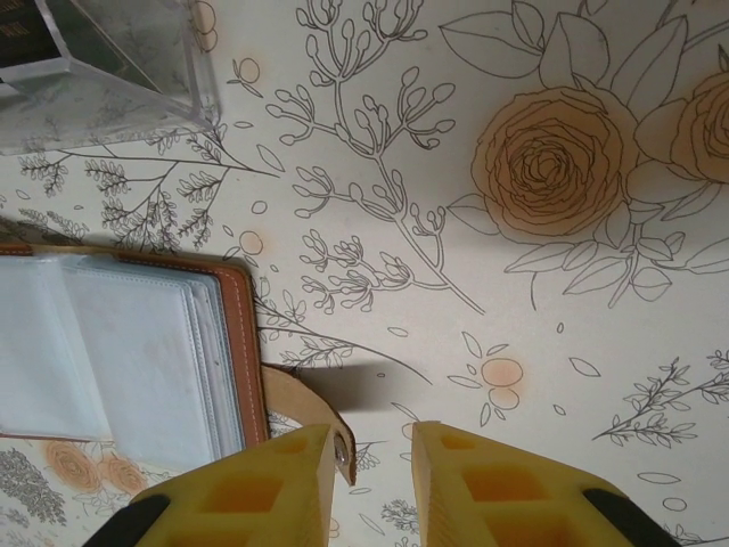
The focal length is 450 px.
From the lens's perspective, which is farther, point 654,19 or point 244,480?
point 654,19

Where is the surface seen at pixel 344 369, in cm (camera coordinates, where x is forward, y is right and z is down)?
(16.2, -0.9, 3.5)

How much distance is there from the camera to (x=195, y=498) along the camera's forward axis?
63 mm

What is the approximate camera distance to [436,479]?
0.067 meters

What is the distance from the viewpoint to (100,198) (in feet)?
0.552

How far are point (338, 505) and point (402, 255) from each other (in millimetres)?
121

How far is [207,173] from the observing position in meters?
0.149

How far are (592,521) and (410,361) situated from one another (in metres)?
0.097

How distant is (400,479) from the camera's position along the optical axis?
174 millimetres

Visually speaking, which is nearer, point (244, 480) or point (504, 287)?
point (244, 480)

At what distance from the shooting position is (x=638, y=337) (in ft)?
0.409

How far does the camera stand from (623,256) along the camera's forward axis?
0.386 ft

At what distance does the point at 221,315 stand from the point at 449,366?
0.084 meters

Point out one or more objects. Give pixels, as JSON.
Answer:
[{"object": "clear sleeves", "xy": [125, 354]}]

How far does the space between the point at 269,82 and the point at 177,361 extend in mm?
112

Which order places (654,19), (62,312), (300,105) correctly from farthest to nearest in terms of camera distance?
1. (62,312)
2. (300,105)
3. (654,19)

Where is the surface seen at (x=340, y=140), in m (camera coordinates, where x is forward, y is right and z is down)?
(0.130, -0.008, -0.039)

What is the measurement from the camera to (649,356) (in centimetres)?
12.6
